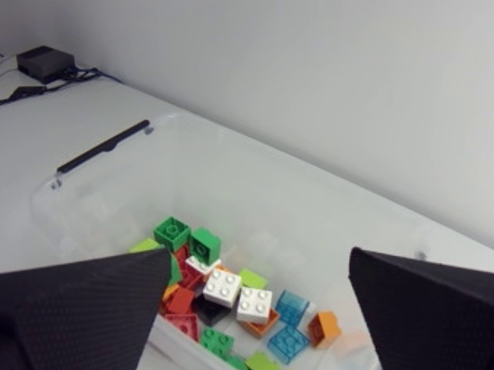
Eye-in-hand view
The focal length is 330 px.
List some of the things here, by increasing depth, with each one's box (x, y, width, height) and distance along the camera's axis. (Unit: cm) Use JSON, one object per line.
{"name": "lime green toy brick", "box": [199, 328, 35, 32], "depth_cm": 29.5}
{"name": "blue translucent toy brick", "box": [267, 325, 43, 39], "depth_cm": 30.6}
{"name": "orange toy brick", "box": [307, 312, 35, 36], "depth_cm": 30.9}
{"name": "white toy brick", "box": [237, 287, 35, 38], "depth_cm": 31.4}
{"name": "orange toy brick", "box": [167, 287, 27, 27], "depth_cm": 31.6}
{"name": "white toy brick", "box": [203, 269, 38, 40], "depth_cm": 32.5}
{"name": "blue translucent toy brick", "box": [275, 290, 33, 38], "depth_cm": 33.0}
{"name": "green toy brick", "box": [238, 268, 29, 22], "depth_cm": 35.3}
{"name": "green toy brick", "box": [153, 216, 37, 37], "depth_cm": 36.2}
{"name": "green toy brick", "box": [190, 228, 31, 37], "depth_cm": 36.2}

